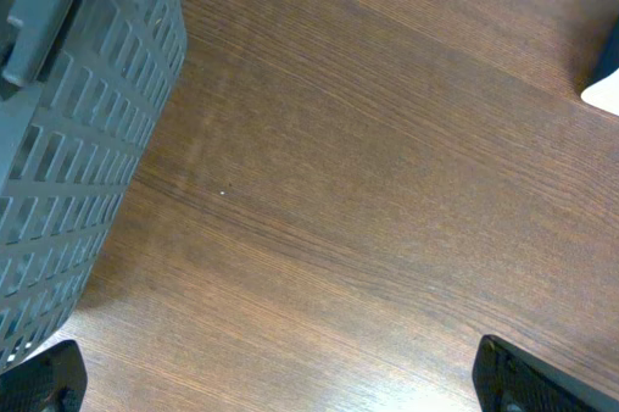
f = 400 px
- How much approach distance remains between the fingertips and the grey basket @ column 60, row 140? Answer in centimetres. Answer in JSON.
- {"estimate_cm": 14.1}
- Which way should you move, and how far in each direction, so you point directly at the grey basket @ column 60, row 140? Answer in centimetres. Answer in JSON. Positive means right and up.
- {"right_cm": -12.1, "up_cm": 1.7}
